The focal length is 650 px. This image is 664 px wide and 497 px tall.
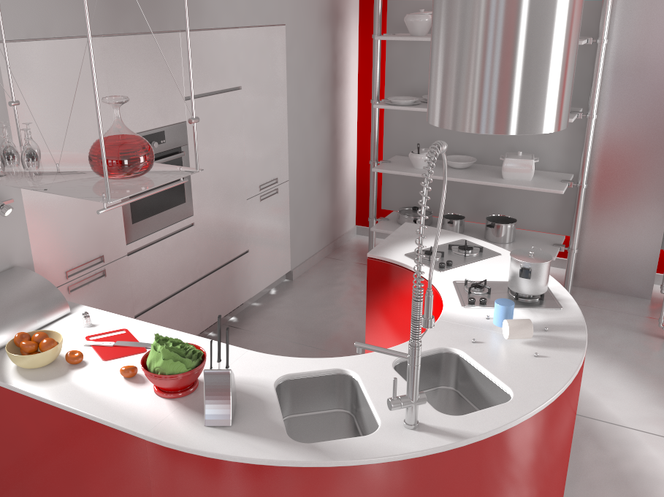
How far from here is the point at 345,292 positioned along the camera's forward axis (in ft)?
17.0

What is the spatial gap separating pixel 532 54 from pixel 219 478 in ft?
6.59

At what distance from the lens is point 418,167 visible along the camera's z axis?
5190mm

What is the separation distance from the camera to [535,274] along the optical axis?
116 inches

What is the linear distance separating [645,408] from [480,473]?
2060mm

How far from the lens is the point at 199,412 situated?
7.20 feet

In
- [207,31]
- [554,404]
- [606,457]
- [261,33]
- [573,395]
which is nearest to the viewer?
[554,404]

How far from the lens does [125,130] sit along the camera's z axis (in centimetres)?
211

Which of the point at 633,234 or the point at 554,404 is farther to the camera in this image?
the point at 633,234

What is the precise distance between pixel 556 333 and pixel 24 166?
85.6 inches

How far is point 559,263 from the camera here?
18.6ft

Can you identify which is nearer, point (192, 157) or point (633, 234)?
point (192, 157)

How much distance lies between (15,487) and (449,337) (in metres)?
1.83

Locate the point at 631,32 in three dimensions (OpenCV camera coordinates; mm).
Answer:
(2101, -1517, 4547)

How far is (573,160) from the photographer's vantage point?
16.6 feet

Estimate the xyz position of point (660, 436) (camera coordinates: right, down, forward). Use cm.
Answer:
(175, 100, 349)

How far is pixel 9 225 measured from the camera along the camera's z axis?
289 centimetres

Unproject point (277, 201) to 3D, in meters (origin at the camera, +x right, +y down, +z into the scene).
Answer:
(-0.42, -0.37, 4.99)

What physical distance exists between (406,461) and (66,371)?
1317 mm

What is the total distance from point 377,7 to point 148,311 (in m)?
2.92

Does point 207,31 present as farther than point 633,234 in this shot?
No

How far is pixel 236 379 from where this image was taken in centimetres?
239

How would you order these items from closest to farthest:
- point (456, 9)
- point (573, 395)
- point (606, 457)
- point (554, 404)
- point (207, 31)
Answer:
point (554, 404) < point (573, 395) < point (456, 9) < point (606, 457) < point (207, 31)
